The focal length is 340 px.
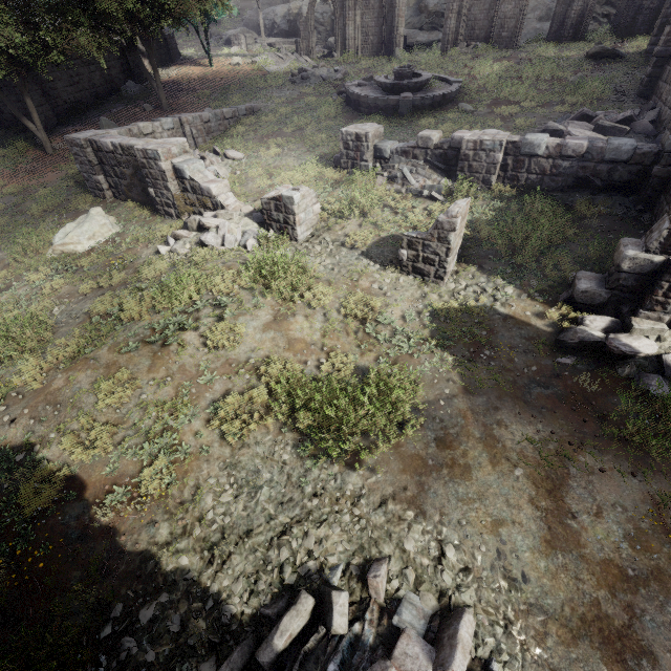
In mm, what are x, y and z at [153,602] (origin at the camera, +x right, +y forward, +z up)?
(-2639, 4867, -3871)

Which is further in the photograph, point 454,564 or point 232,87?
point 232,87

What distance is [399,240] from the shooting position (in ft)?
33.2

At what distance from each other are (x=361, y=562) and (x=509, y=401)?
13.3 feet

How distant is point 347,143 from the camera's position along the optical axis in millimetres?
12977

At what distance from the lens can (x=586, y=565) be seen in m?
4.77

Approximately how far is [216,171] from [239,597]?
15.2 m

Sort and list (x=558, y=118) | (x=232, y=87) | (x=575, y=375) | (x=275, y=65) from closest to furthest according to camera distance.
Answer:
(x=575, y=375), (x=558, y=118), (x=232, y=87), (x=275, y=65)

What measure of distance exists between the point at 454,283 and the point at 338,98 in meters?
16.8

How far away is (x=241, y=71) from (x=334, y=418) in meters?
31.7

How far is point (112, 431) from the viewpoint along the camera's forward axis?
20.0 feet

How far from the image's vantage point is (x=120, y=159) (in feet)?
42.6

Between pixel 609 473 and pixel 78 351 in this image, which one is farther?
pixel 78 351

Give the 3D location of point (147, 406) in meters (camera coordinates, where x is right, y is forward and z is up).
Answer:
(-3.58, 6.38, -1.34)

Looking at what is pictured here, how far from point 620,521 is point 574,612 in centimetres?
158

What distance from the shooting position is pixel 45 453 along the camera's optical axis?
5.95 meters

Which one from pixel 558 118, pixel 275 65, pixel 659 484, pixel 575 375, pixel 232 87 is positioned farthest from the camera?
pixel 275 65

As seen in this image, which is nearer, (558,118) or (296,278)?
(296,278)

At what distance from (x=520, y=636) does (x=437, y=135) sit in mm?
13269

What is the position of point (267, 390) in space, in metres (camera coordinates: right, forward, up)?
(-1.36, 6.72, -1.10)

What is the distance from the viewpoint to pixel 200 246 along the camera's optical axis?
1062 centimetres

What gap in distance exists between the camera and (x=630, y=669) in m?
4.04

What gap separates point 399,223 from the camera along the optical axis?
10797 mm
